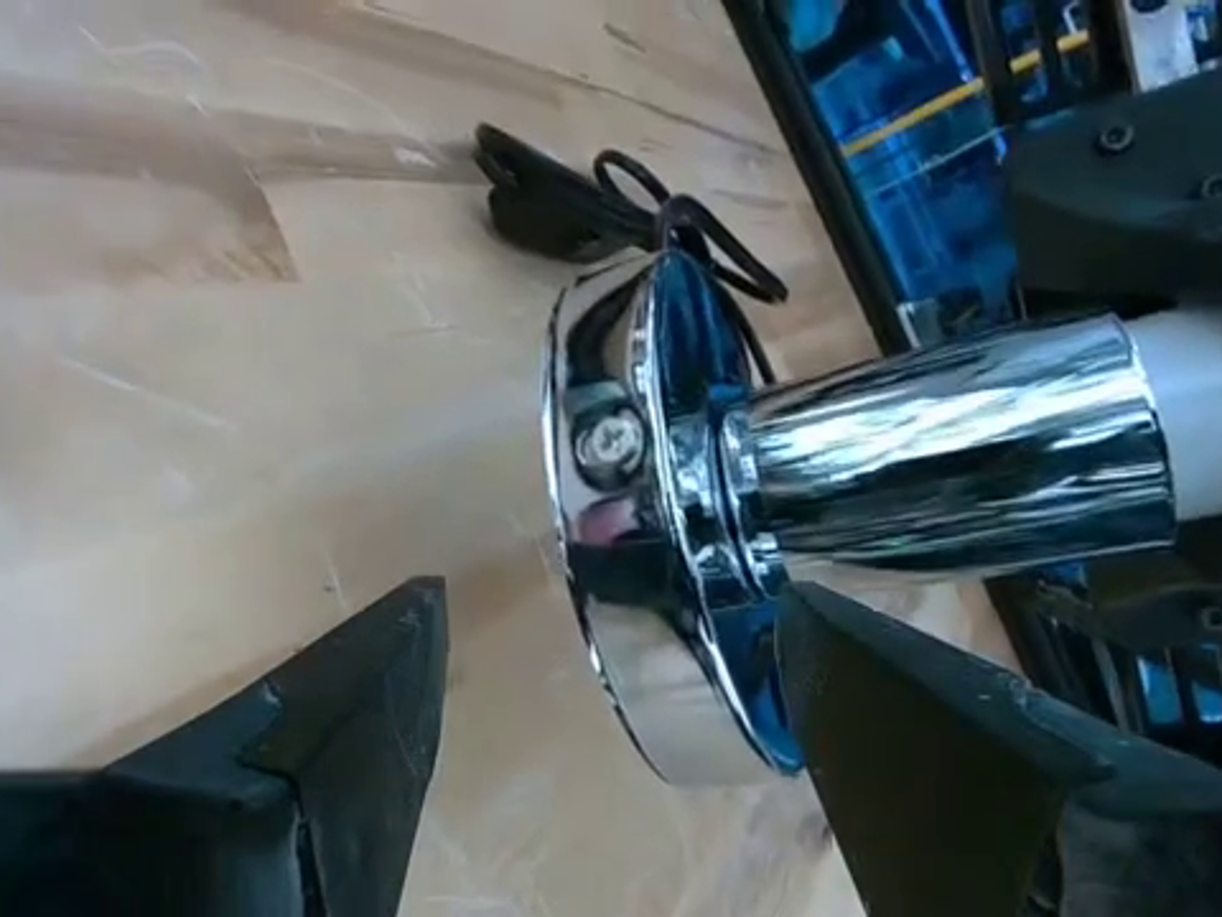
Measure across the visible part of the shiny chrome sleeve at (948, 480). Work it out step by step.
Actual span ~ 3.5 cm
Opposite edges: (926, 349), (964, 572)
Span in pixels = sqrt((964 - 926)**2 + (572 - 349)**2) = 226 px
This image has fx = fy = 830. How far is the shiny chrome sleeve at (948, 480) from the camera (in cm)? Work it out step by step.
Depth = focal length * actual span / span in pixels = 830 * 3.5 / 226 = 12.9 cm
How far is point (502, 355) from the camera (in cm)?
24.1
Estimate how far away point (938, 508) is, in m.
0.121
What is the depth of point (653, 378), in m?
0.122
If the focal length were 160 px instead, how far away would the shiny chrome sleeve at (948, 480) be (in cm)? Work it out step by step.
Depth = focal length * actual span / span in pixels = 160 * 3.5 / 226 = 2.5 cm
